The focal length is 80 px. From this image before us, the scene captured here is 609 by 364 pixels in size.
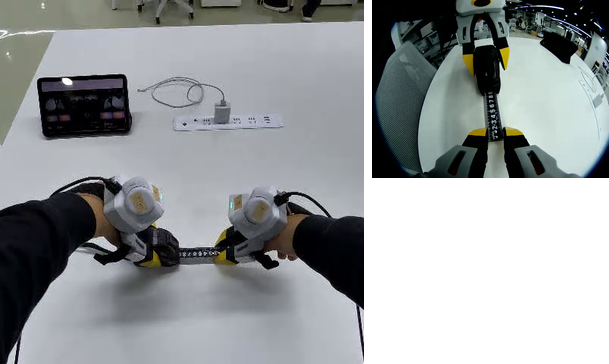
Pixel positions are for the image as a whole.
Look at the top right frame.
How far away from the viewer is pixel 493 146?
0.106 metres

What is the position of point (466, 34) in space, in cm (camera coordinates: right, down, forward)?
(-5.0, -10.5, 11.1)

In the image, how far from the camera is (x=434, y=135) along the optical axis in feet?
0.363

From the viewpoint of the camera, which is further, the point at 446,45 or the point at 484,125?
the point at 446,45

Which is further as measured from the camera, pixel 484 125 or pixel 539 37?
pixel 539 37

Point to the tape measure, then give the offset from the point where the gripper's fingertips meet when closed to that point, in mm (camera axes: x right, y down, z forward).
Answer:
(487, 72), offset (-14, -93, 2)

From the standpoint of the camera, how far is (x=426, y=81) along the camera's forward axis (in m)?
0.209

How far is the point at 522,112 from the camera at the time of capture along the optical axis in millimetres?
139

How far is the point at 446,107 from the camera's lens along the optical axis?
0.499ft

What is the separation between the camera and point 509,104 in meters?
0.152

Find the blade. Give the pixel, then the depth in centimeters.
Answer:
(491, 109), 13.6 centimeters

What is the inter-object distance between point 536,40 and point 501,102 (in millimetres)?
562

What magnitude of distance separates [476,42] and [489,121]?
432 mm

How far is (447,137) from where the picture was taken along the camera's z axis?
112 mm

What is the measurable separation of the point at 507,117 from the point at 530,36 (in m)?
4.398

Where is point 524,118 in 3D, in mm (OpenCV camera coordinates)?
(57, 51, 131)

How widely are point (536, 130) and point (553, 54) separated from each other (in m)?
0.401

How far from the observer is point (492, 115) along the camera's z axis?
130mm

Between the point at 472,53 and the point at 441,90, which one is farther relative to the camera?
the point at 441,90
